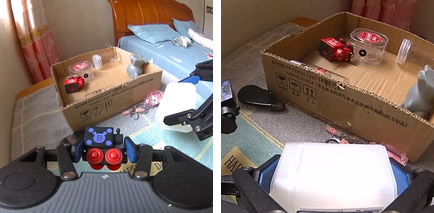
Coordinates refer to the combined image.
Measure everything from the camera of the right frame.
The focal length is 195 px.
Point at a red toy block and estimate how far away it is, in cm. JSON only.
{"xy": [336, 50], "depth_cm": 32.9}
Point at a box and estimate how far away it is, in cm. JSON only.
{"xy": [341, 97], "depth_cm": 22.8}
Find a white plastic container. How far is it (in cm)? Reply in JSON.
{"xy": [333, 165], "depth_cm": 11.2}
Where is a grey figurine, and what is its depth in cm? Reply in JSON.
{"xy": [424, 92], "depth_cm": 22.8}
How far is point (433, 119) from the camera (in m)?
0.23
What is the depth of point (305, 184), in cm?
10.1
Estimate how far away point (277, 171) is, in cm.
10.7
